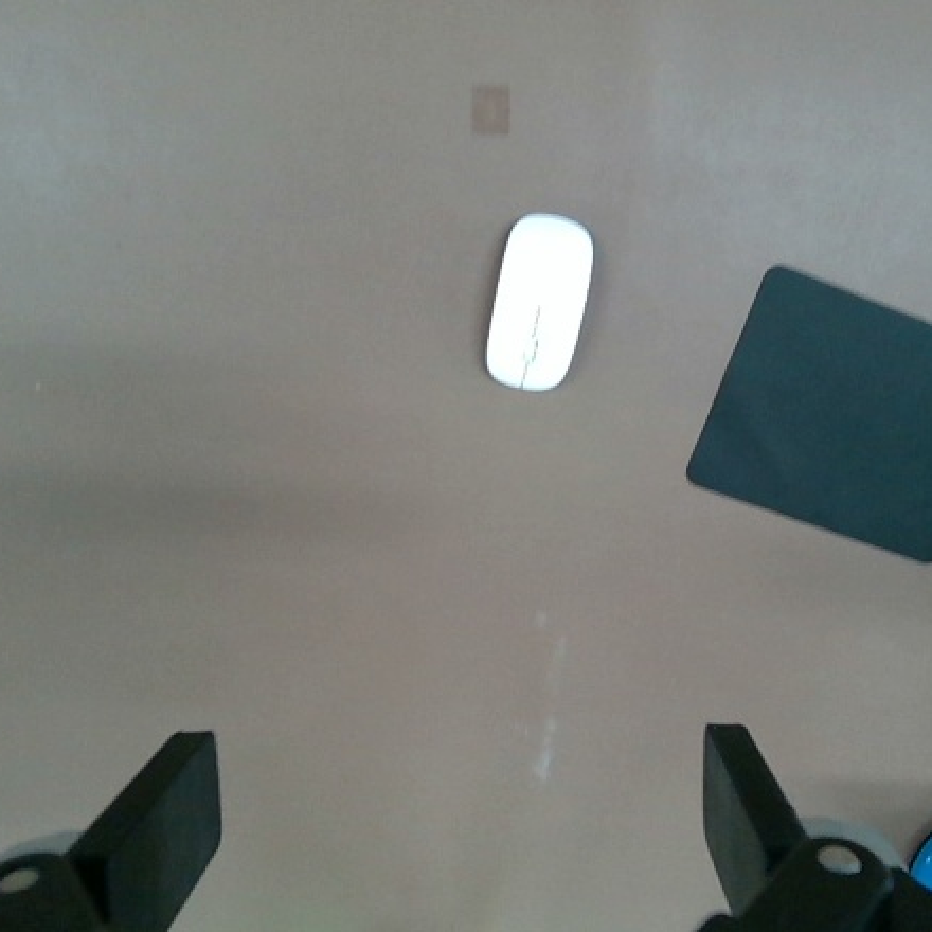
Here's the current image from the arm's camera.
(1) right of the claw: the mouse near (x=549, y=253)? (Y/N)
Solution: Y
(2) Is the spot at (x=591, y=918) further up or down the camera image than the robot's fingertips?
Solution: down
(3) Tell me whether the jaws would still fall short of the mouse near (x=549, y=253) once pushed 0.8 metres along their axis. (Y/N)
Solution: N
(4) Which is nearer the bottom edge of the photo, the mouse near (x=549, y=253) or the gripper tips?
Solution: the gripper tips
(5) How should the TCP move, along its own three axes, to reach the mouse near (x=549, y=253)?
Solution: 0.030 metres right, 0.144 metres up and 0.371 metres forward
